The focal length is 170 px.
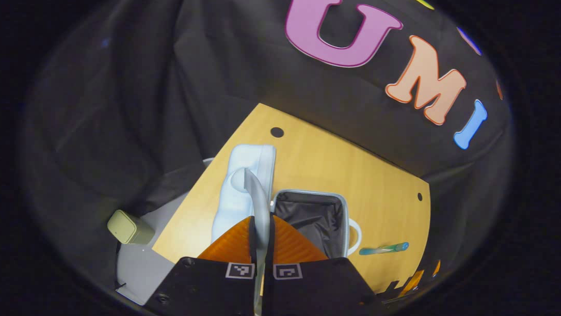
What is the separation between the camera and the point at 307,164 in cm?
57.3

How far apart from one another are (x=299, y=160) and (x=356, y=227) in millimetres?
318

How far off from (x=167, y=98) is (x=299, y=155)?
2.102 ft

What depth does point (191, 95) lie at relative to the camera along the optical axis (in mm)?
672

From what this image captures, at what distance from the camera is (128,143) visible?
466mm

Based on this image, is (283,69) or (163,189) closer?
(283,69)

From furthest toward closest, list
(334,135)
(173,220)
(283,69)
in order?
(334,135), (283,69), (173,220)

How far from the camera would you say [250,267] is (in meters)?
0.067

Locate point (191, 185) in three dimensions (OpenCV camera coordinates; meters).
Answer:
(-0.638, 0.230, 1.051)

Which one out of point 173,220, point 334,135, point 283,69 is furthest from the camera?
point 334,135

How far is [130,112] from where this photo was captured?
0.411 meters

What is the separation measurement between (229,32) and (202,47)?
14.4 centimetres

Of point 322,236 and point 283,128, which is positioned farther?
point 283,128

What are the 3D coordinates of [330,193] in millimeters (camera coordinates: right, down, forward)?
(136, 111, 428)

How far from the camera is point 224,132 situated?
931 mm

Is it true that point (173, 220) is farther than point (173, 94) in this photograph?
No

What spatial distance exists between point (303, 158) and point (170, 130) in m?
0.670

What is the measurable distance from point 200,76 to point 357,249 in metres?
0.990

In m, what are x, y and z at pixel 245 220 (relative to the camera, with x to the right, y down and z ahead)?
(-0.029, 0.061, 0.131)

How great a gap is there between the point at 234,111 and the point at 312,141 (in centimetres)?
42.4

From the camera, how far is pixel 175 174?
0.910 m

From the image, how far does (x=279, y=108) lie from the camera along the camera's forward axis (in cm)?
67.1

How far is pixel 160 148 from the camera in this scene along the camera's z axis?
695 mm
